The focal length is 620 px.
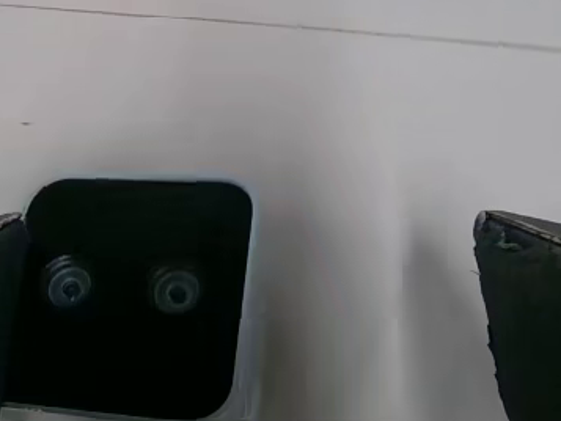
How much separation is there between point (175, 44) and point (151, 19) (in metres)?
0.014

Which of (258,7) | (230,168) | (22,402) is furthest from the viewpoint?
(258,7)

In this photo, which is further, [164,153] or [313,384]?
[164,153]

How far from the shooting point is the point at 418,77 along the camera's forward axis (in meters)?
0.167

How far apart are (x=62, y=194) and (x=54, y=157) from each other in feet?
0.113

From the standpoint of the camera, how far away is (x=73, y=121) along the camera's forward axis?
0.147 meters

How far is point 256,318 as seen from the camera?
4.55 inches

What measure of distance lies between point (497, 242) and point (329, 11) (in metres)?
0.107

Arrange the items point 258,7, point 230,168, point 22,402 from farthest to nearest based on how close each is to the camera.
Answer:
point 258,7
point 230,168
point 22,402

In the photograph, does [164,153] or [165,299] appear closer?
[165,299]

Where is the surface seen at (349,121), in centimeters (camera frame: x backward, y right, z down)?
(-15.4, 1.6, -2.2)

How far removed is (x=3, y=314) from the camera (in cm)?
8.4

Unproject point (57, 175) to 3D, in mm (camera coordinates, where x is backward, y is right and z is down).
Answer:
(-136, -51, -8)

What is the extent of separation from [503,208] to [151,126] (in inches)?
3.18

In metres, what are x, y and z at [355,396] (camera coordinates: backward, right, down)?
(-0.109, 0.012, 0.032)

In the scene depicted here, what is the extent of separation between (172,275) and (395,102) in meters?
0.084

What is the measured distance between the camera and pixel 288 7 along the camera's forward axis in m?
0.183

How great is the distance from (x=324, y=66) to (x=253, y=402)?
94 mm

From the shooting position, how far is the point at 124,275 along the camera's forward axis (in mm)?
100

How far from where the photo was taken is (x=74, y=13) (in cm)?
17.4

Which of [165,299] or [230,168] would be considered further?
[230,168]

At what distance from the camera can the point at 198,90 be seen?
0.518 ft

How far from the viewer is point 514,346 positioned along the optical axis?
91 millimetres
